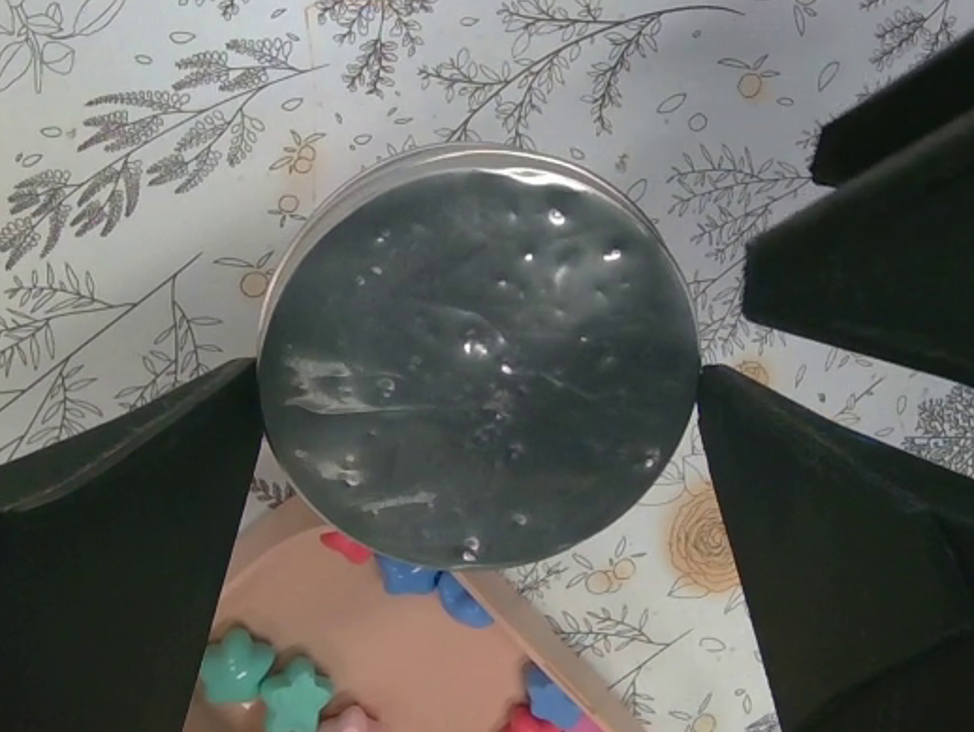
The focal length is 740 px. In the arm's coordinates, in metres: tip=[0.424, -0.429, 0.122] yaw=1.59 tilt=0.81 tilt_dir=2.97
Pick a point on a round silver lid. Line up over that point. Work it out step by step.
Round silver lid: at (478, 349)
Where the gripper would land: (480, 380)
Error right in the image ~ -0.003 m
Error up in the image ~ 0.009 m
Image right, in the arm's axes = (cos(yaw), sin(yaw)) = (cos(1.59), sin(1.59)) = (-0.019, 1.000)
Image up, in the arm's axes = (-sin(yaw), cos(yaw)) = (-1.000, -0.019)
Move = error right * image right + error up * image up = -0.003 * (-0.019, 1.000) + 0.009 * (-1.000, -0.019) = (-0.009, -0.003) m
Target = tip + move = (0.424, -0.429) + (-0.009, -0.003) = (0.415, -0.432) m
Length of the move = sqrt((-0.009)**2 + (-0.003)**2) = 0.009 m
Lined up to begin with (within 0.02 m)? 0.009 < 0.02, so yes
